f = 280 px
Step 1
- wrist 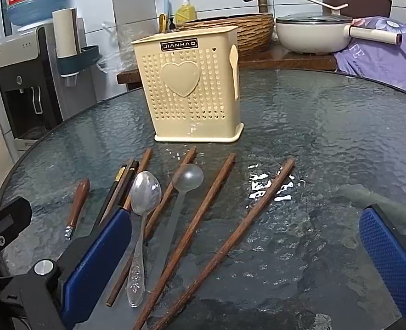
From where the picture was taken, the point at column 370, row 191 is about 10.1 inches away.
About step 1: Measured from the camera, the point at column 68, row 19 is 30.9 inches away.
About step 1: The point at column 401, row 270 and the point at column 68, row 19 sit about 40.3 inches from each other.
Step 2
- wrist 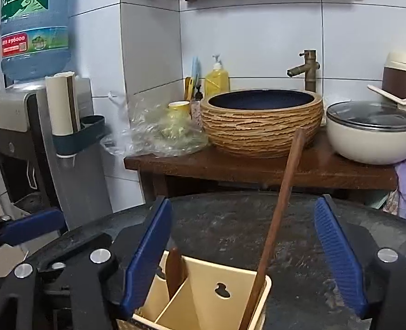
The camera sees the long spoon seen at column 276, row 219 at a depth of 7.3 inches.
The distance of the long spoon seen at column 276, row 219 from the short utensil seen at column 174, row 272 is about 3.7 inches.
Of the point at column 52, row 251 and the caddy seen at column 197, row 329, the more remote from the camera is the point at column 52, row 251.
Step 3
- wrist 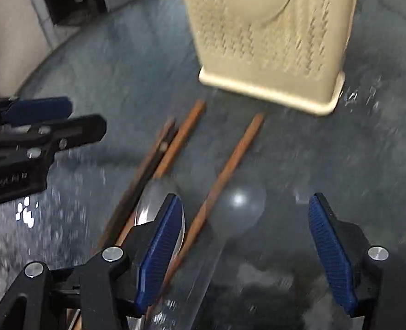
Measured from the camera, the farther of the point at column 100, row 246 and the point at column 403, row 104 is the point at column 403, row 104.
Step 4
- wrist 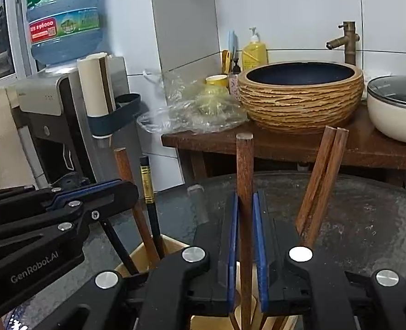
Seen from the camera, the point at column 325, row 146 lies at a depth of 6.4 inches.
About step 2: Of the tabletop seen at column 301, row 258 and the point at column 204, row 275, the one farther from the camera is the tabletop seen at column 301, row 258.
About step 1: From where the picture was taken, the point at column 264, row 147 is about 14.7 inches away.
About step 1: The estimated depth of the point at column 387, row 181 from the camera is 10.3 inches.
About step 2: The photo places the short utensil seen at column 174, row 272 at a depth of 8.6 inches.
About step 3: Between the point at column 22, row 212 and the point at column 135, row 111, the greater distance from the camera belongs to the point at column 135, row 111.
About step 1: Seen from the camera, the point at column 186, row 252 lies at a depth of 9.4 inches.
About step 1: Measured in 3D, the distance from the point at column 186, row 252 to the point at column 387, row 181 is 8.7 inches.
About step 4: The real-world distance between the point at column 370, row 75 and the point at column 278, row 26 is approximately 15.8 inches.
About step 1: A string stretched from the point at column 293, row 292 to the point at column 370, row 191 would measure 5.7 inches.
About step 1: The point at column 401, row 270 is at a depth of 2.8 inches.
